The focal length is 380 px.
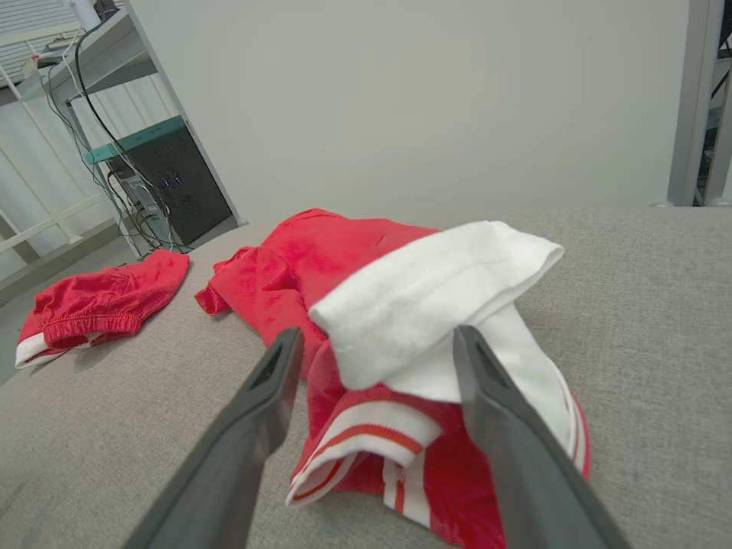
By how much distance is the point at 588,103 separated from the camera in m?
0.519

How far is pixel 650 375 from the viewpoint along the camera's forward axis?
0.541ft

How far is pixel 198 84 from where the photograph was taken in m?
0.867

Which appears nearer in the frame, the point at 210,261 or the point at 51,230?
the point at 210,261

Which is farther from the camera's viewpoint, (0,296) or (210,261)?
(0,296)

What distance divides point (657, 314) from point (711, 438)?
77mm

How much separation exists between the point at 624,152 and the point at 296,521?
605 millimetres

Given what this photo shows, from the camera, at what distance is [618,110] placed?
505 mm

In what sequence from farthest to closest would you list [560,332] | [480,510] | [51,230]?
1. [51,230]
2. [560,332]
3. [480,510]

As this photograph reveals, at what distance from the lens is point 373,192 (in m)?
0.787

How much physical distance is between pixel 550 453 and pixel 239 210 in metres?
1.100

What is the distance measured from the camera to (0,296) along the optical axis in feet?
5.625

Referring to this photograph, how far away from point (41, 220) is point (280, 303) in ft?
7.511

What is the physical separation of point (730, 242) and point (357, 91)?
592 mm

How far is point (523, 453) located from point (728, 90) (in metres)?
0.613

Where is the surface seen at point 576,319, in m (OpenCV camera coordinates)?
(0.119, 0.025, 0.208)

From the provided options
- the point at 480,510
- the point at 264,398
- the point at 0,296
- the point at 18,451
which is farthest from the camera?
the point at 0,296

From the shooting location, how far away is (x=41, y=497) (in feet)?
0.759

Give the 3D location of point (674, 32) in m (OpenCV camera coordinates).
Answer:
(0.361, -0.284, 0.438)

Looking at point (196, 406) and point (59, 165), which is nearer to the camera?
point (196, 406)

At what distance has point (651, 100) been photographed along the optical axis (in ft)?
1.580

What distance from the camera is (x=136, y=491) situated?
0.206m

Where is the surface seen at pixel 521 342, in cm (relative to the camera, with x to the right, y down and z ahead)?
(5.4, 2.4, 12.9)
